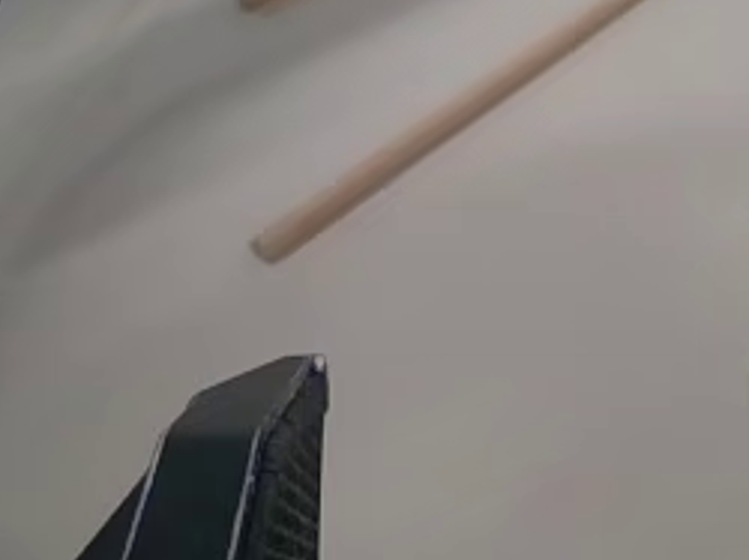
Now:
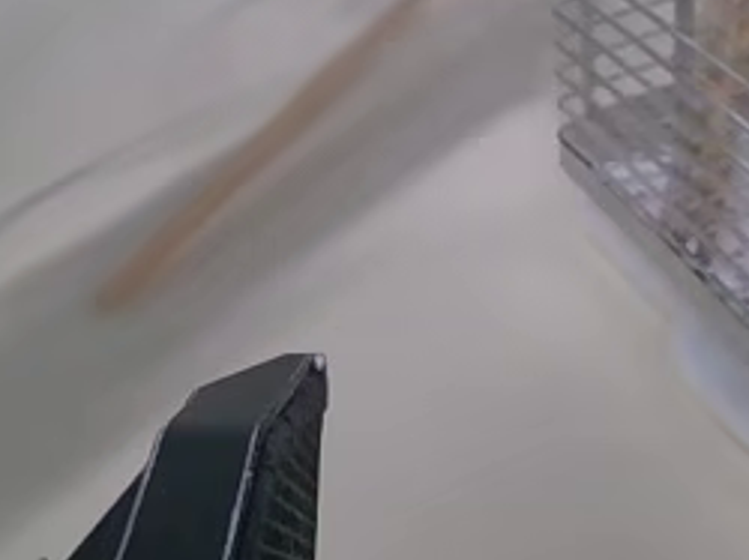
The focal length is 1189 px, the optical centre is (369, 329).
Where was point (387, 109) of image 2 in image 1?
[634, 19]
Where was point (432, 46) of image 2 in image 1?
out of view
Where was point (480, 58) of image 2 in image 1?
out of view
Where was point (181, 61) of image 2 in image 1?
out of view
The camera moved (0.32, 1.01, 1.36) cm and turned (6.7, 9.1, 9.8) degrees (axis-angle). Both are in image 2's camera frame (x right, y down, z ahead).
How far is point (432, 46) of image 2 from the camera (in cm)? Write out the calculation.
In image 1: out of view, so can't triangulate
Depth by eye ≈ 44.3 cm
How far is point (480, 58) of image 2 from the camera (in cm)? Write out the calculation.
In image 1: out of view, so can't triangulate
Depth by eye ≈ 43.2 cm
